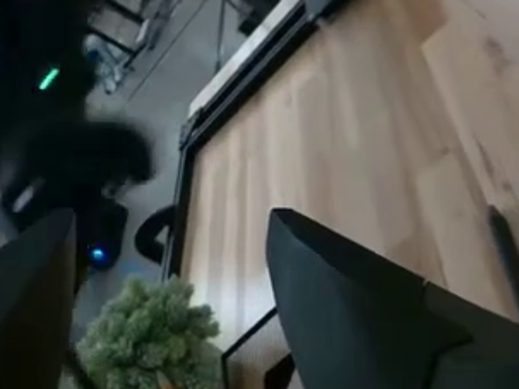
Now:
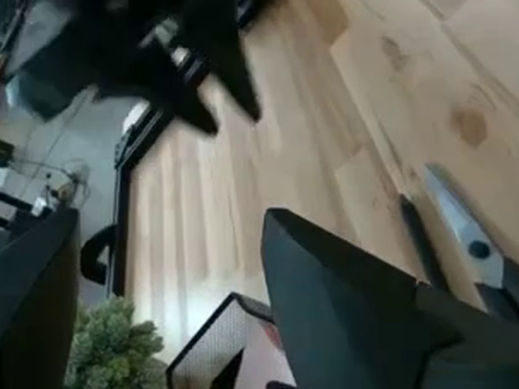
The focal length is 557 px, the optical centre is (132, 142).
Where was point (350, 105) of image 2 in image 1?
[440, 107]
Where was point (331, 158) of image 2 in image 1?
[414, 161]
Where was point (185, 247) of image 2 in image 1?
[247, 236]
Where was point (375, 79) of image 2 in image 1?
[471, 83]
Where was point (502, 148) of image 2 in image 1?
out of view
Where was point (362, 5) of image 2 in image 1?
[462, 3]
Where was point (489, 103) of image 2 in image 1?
out of view
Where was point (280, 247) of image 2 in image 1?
on the gripper
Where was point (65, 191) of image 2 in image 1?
hidden
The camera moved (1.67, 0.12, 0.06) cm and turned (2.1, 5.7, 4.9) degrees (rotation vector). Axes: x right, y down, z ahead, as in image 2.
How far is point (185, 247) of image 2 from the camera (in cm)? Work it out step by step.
Same point in image 1: (247, 236)
Lens distortion: small
Without the rotation = (247, 236) rotated by (-2.1, -5.7, -4.9) degrees = (199, 248)
Parallax in x = 199 - 185 = 14 px
Pixels from centre = 199 - 132 = 67 px
Depth = (focal length * move right - pixels from centre * move ahead) / parallax = (557 * 1.67 - 67 * 0.06) / 14 = (930.19 - 4.02) / 14 = 926.17 / 14 = 66.2 cm
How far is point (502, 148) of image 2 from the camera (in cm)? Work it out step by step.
Same point in image 1: out of view, so can't triangulate
Estimated depth ~ 33.8 cm
